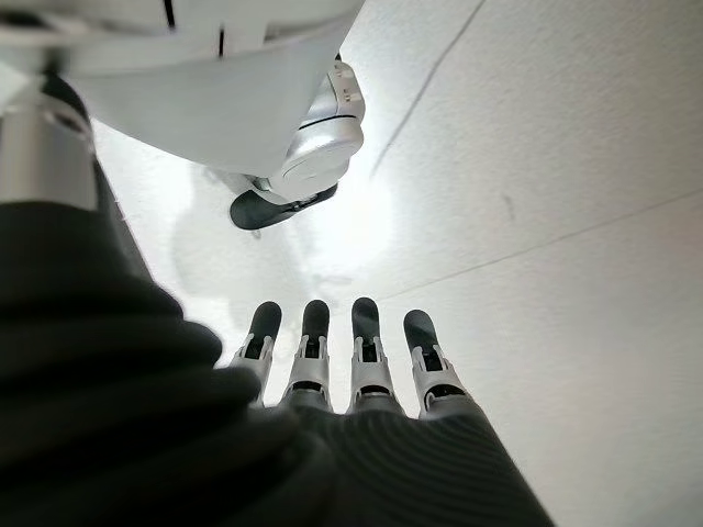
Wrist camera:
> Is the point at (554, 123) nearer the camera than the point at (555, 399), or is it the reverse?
The point at (554, 123)
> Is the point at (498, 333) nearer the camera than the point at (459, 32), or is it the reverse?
The point at (459, 32)
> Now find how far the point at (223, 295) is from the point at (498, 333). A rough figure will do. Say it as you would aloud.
Eighteen inches
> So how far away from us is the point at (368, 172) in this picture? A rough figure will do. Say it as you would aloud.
Nineteen inches
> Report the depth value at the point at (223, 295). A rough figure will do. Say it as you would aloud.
Twenty inches
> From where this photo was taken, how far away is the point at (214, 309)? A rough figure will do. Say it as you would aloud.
Twenty inches
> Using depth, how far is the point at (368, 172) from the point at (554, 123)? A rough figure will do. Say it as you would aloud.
Twelve inches
